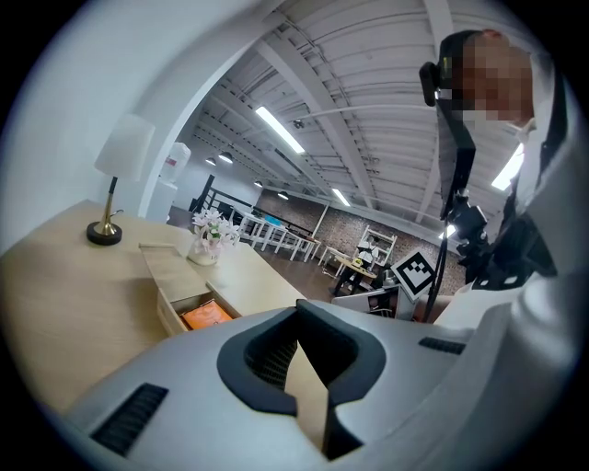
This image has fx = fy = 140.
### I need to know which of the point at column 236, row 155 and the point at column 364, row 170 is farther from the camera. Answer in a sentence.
Given the point at column 236, row 155 and the point at column 364, row 170, the farther one from the lens is the point at column 236, row 155.

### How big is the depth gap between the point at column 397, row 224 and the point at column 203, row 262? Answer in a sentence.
The extra depth of the point at column 397, row 224 over the point at column 203, row 262 is 11.5 feet.

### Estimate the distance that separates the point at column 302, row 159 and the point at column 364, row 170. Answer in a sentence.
The distance from the point at column 302, row 159 to the point at column 364, row 170 is 5.5 feet.

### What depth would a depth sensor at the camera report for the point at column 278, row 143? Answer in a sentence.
The range from the camera to the point at column 278, row 143 is 10.1 feet.

